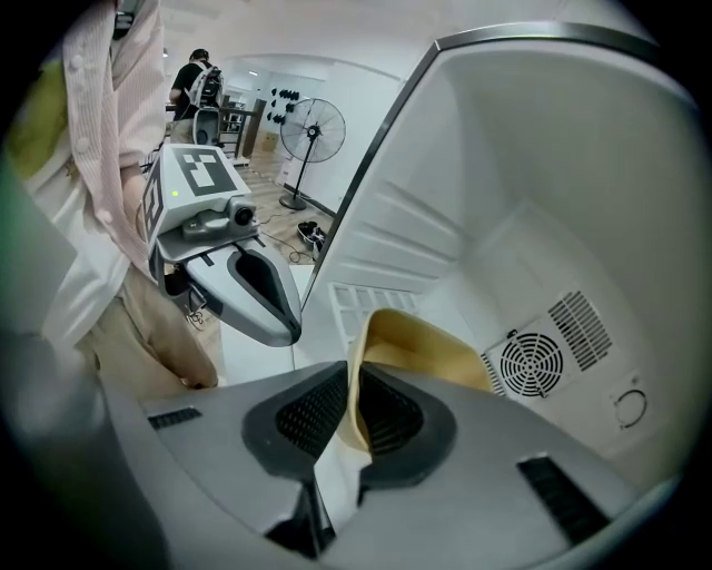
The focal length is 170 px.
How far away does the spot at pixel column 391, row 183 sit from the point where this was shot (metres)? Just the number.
0.123
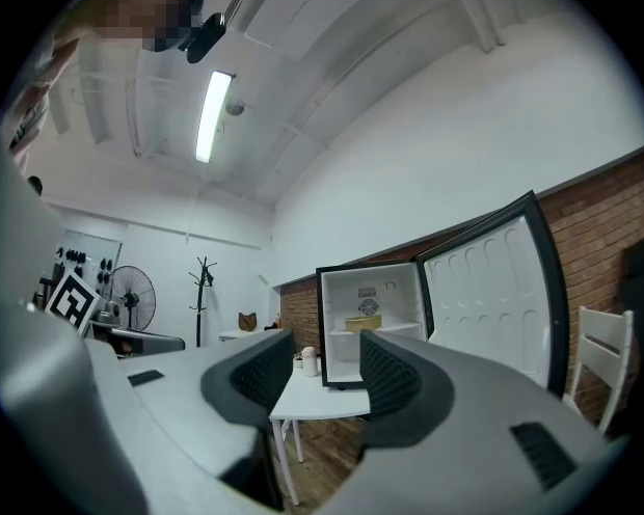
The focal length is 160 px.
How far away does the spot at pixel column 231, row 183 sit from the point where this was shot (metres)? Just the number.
2.277
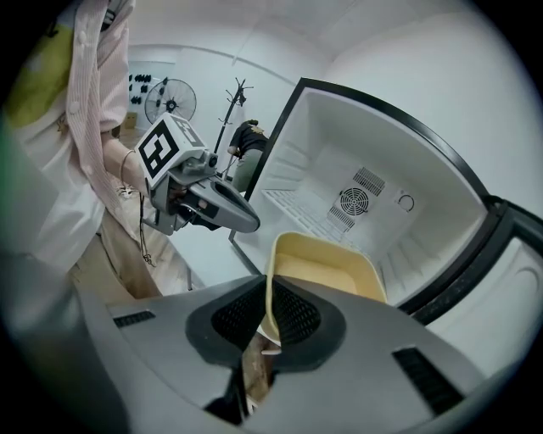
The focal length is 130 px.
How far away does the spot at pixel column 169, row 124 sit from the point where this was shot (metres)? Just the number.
0.099
